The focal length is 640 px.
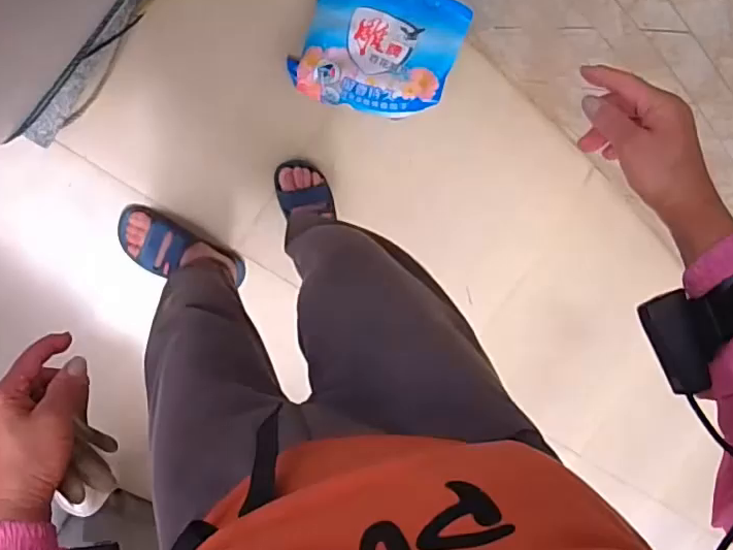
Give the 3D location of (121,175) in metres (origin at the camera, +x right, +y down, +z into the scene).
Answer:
(-0.433, -0.178, 1.060)

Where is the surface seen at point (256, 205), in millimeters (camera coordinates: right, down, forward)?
(-206, -130, 1170)

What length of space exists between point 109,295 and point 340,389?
71.7cm

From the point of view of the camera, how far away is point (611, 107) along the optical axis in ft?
1.378

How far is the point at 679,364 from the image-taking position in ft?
1.289

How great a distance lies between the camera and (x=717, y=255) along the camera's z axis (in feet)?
1.231

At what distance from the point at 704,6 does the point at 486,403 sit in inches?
19.61

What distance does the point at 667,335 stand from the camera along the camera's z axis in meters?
0.395

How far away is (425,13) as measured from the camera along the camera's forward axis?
109.5 centimetres

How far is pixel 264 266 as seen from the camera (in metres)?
1.249

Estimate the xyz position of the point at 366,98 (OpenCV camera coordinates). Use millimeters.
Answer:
(5, -319, 1119)

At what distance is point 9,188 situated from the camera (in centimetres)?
101.5

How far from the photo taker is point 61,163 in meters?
1.029

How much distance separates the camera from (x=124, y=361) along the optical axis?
1183 mm
